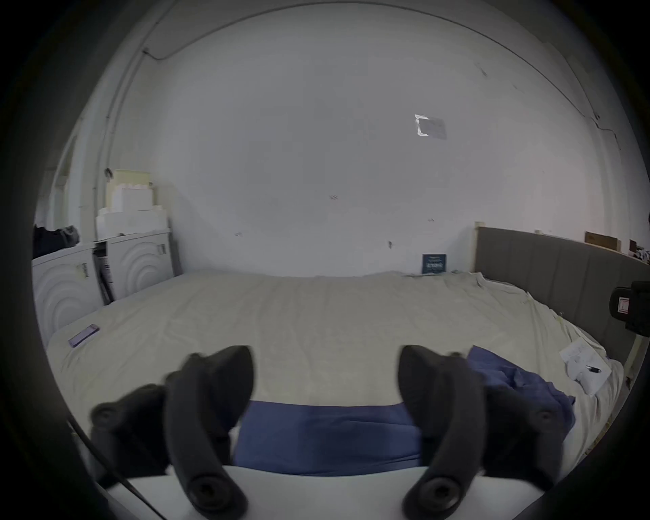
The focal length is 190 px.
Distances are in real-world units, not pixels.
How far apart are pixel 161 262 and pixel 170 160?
0.881 meters

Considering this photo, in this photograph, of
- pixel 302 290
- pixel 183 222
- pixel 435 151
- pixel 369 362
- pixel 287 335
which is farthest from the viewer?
pixel 183 222

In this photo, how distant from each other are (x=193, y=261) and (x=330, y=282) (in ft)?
3.640

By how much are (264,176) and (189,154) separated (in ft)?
2.458

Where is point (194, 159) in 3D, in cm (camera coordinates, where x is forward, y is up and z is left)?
(111.3, 77.7, 100.1)

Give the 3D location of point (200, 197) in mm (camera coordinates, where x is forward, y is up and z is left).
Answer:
(1175, 463, 919)

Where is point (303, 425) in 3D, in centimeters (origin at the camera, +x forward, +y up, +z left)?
(24.6, -27.9, 3.7)

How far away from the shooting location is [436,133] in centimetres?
94.1

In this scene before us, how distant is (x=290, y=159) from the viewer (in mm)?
1073

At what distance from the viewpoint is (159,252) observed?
1038mm

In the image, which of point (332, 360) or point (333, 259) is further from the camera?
point (333, 259)

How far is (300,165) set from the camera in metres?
1.078

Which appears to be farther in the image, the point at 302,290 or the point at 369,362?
the point at 302,290

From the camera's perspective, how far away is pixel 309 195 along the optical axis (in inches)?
43.85

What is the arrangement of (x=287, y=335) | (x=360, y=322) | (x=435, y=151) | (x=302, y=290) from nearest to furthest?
(x=287, y=335) < (x=360, y=322) < (x=302, y=290) < (x=435, y=151)

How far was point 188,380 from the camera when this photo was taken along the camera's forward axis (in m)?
0.054

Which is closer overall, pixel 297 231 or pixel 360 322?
pixel 360 322

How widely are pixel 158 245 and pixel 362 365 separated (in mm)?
1458

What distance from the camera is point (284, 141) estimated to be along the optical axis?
1050 millimetres

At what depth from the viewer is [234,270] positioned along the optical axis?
1258mm

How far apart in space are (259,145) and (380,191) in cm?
83.5

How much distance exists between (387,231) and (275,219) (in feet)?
2.269

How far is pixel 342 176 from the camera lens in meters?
1.071
